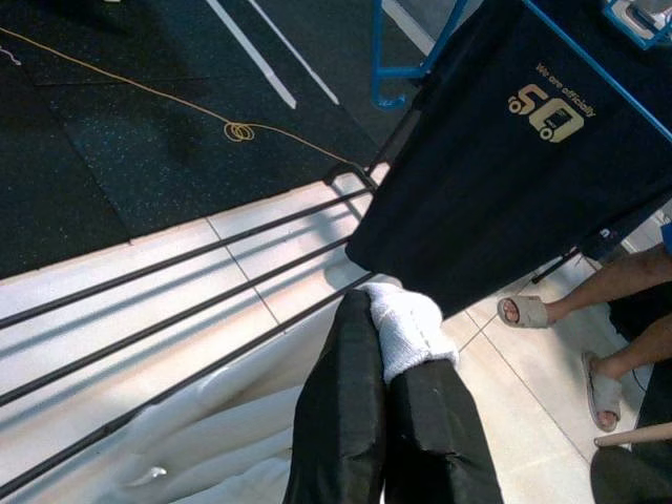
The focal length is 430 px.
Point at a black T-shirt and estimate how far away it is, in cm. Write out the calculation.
Location: (505, 135)
Edges: (416, 97), (638, 225)
Size in the image = sqrt((638 - 416)^2 + (225 - 97)^2) = 256 px
Real size ≈ 47.7 cm
Depth = focal length * real size / size in the image = 430 * 47.7 / 256 = 80.1 cm
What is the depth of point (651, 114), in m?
0.623
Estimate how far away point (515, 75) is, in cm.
68.9
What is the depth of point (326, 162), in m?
1.335
